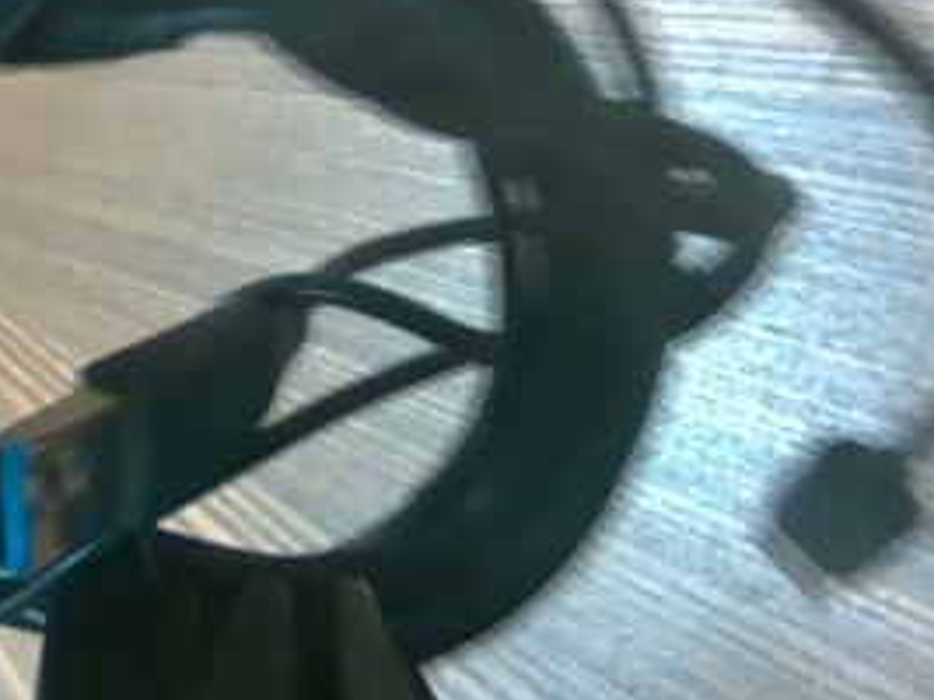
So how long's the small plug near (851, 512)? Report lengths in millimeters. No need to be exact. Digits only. 27
